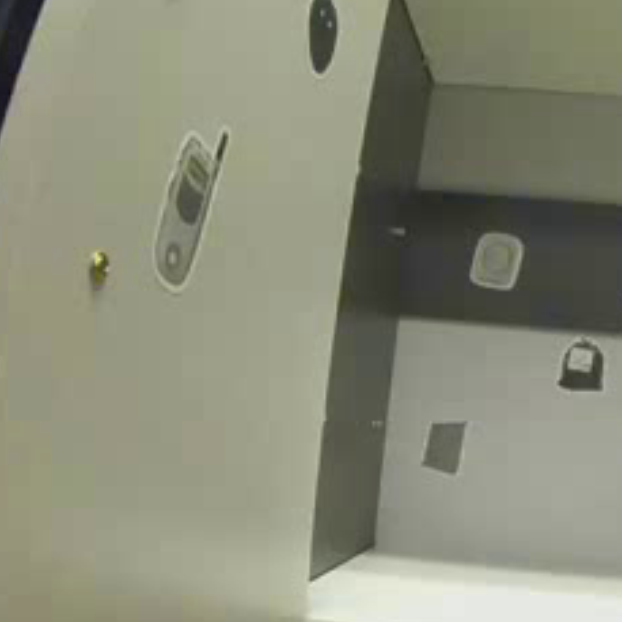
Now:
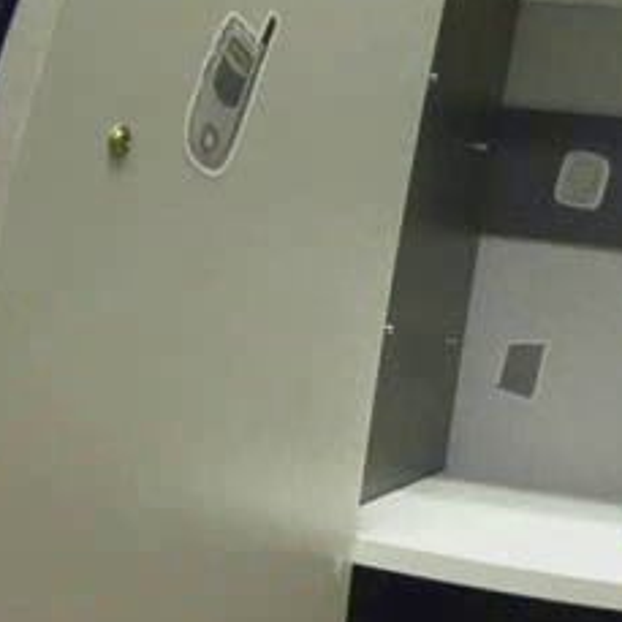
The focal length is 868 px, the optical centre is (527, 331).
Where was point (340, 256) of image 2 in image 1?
[282, 350]
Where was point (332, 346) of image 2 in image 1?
[277, 436]
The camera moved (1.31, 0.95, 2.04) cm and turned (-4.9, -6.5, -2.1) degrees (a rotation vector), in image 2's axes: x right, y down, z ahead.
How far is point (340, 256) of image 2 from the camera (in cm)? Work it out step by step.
Match in image 1: (282, 350)
Lens distortion: too large to triangulate
Estimated depth ≈ 34.0 cm
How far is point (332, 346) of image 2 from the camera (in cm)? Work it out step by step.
Match in image 1: (277, 436)
Lens distortion: too large to triangulate
Estimated depth ≈ 34.8 cm
